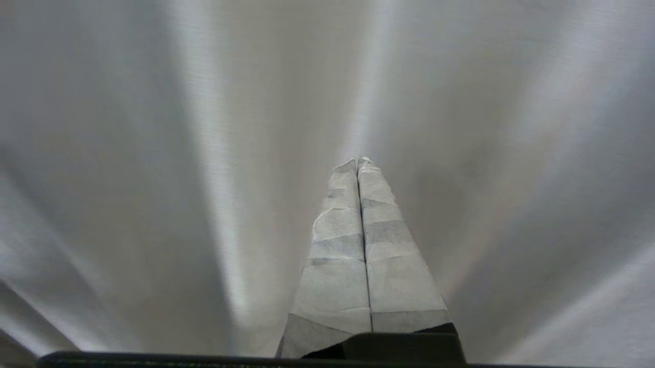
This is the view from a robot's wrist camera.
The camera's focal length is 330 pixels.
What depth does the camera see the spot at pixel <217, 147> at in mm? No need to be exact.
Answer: roughly 230 millimetres
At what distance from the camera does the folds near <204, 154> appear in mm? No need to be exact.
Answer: roughly 234 millimetres
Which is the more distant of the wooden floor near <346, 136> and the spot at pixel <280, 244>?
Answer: I don't see the wooden floor anywhere in the frame.
